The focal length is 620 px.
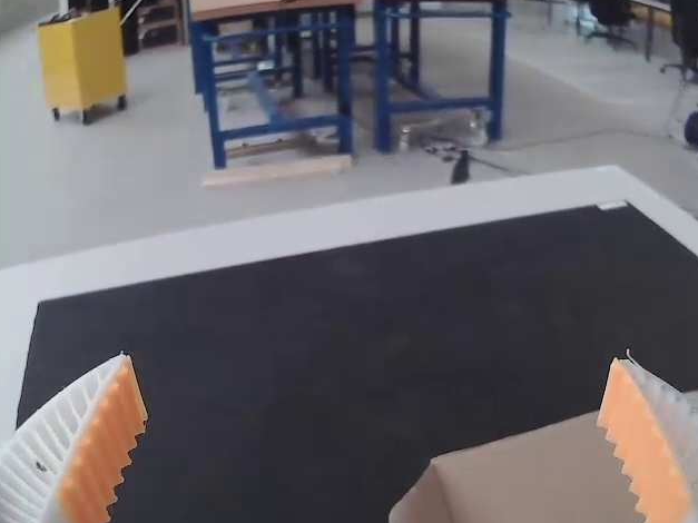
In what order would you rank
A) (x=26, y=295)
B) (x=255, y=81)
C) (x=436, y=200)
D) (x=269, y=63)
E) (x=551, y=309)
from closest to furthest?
1. (x=551, y=309)
2. (x=26, y=295)
3. (x=436, y=200)
4. (x=255, y=81)
5. (x=269, y=63)

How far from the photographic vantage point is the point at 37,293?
81.9 centimetres

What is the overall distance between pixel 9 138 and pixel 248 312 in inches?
175.41

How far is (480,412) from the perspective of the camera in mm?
592

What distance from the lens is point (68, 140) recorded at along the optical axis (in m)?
3.883

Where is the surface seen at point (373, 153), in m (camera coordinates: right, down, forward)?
(0.127, -0.573, 3.212)

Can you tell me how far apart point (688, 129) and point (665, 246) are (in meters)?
3.078

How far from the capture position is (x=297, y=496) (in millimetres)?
511

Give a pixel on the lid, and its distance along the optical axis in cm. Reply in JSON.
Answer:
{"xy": [527, 484], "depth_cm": 35.7}

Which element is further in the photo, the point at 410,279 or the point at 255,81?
the point at 255,81

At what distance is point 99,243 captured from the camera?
8.390 feet

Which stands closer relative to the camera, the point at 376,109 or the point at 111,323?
the point at 111,323

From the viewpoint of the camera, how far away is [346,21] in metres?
2.892

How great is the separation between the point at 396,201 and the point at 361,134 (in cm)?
252.8

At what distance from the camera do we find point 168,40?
274.73 inches

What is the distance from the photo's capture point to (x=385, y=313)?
2.452 feet

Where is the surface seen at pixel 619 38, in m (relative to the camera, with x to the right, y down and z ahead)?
(3.439, -2.903, 6.730)

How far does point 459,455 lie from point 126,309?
1.802 feet
